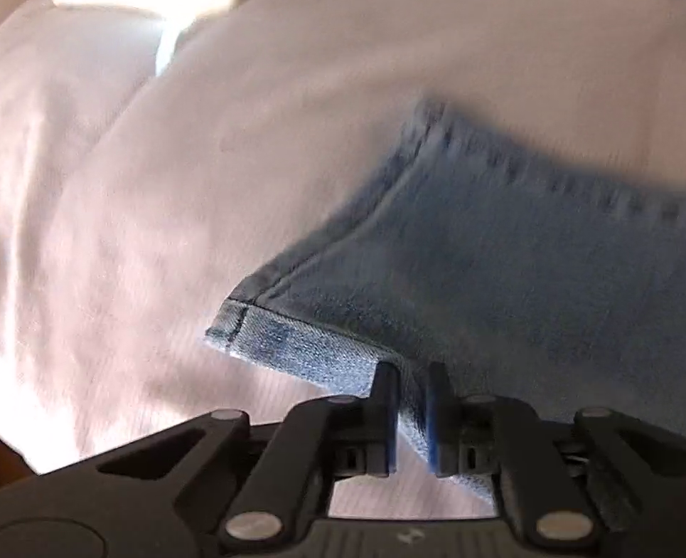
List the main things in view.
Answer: Blue denim garment, pale fabric surface, black gripper
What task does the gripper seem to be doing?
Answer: Handling or folding a denim garment
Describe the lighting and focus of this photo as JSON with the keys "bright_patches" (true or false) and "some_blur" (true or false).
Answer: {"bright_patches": true, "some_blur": true}
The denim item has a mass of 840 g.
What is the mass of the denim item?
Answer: The denim item has a mass of 840 g.
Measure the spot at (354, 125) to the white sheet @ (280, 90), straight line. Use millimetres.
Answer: Just about 51 millimetres.
